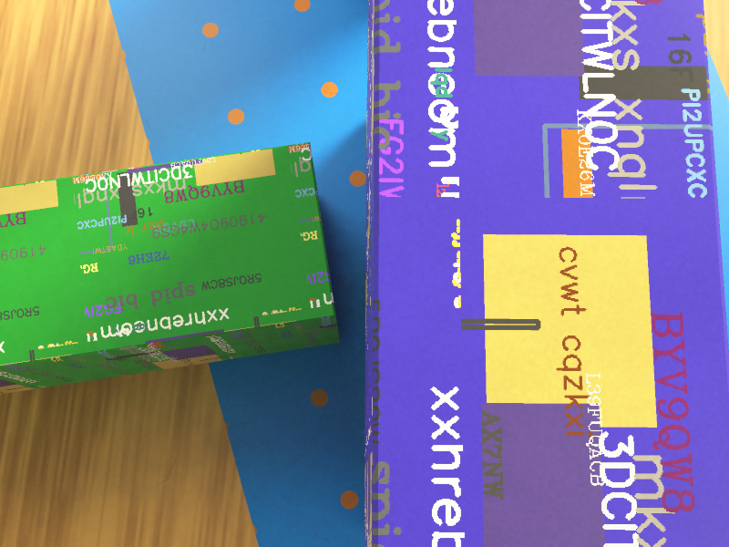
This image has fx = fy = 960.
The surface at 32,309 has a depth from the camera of 0.360 m.
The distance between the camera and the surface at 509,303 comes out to 0.138 m.
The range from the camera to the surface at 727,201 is 0.445 m.
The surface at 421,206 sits 0.140 m from the camera.
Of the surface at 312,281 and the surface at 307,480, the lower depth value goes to the surface at 312,281.
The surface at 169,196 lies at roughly 0.369 m from the camera.
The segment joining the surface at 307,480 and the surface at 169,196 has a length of 0.140 m.
